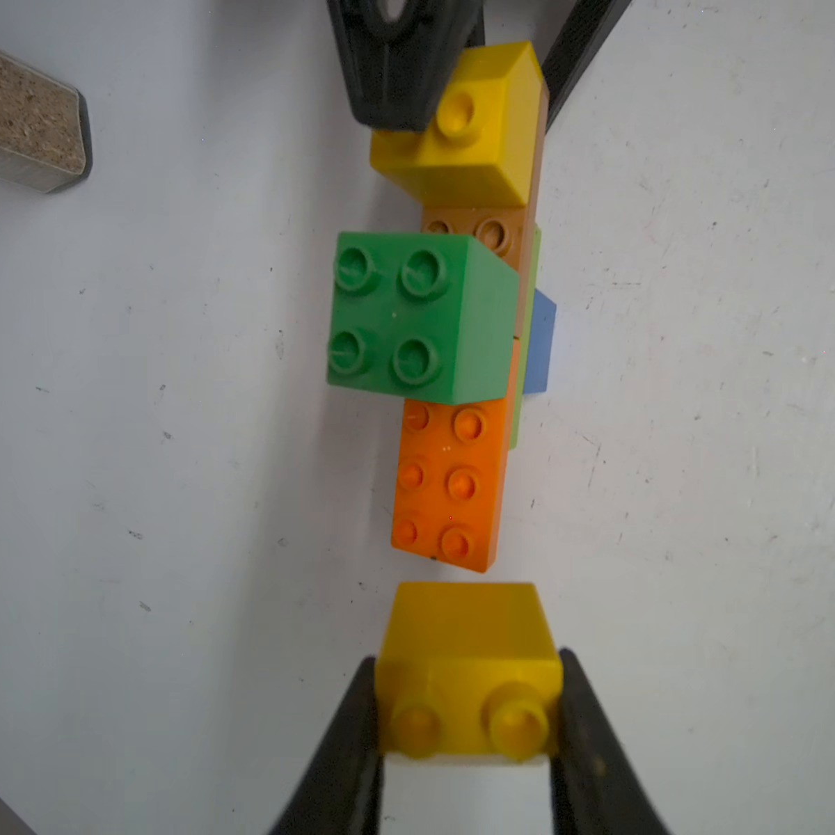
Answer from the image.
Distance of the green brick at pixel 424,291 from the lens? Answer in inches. 3.5 inches from the camera.
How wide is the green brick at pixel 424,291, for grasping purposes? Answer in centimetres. Maybe 3.8 centimetres.
